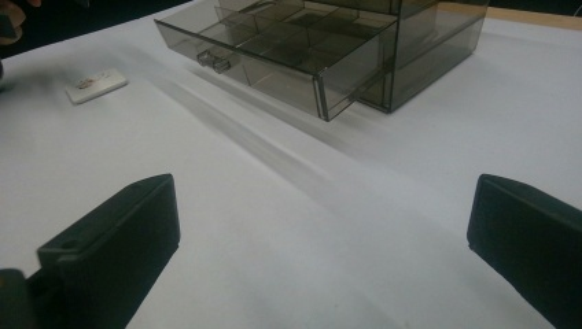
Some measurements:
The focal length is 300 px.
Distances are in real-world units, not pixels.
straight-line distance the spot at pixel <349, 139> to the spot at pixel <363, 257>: 9 centimetres
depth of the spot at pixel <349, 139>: 22 centimetres
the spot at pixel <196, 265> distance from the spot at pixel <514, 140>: 21 centimetres
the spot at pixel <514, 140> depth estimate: 19 centimetres
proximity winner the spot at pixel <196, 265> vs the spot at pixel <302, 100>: The spot at pixel <196, 265>
